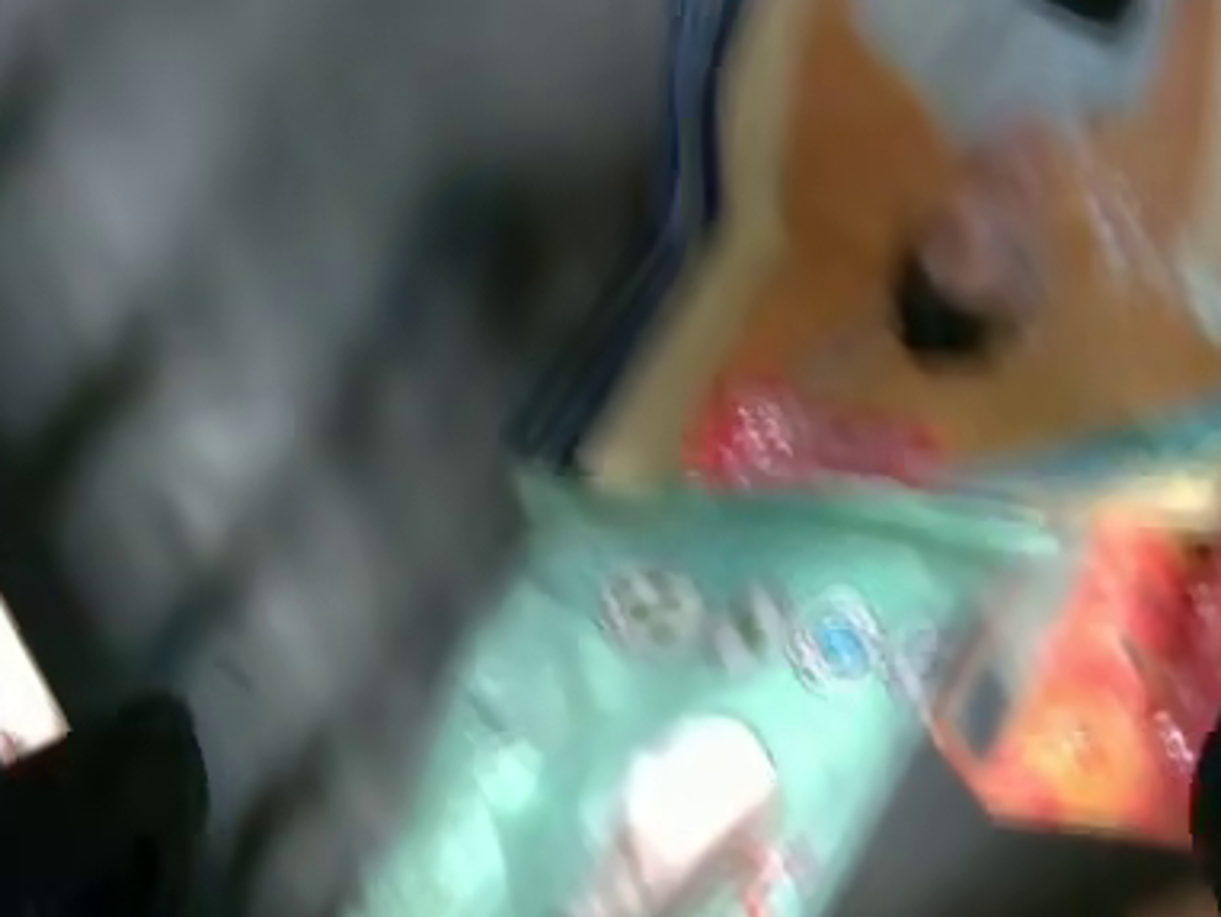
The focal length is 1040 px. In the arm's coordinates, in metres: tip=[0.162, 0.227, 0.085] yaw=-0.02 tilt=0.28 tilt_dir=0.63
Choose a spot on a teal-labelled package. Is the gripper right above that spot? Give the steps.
Teal-labelled package: at (685, 717)
Where the gripper would land: (605, 545)
Error right in the picture ~ 0.012 m
Error up in the picture ~ -0.027 m
Picture right, in the arm's axes = (cos(yaw), sin(yaw)) = (cos(-0.02), sin(-0.02)) = (1.000, -0.020)
Picture up, in the arm's axes = (-sin(yaw), cos(yaw)) = (0.020, 1.000)
Move = error right * picture right + error up * picture up = 0.012 * (1.000, -0.020) + (-0.027) * (0.020, 1.000) = (0.011, -0.027) m
Goal = tip + move = (0.162, 0.227) + (0.011, -0.027) = (0.173, 0.200) m
Length of the move = sqrt(0.011**2 + (-0.027)**2) = 0.029 m
Lined up (within 0.02 m)? 0.029 >= 0.02, so no
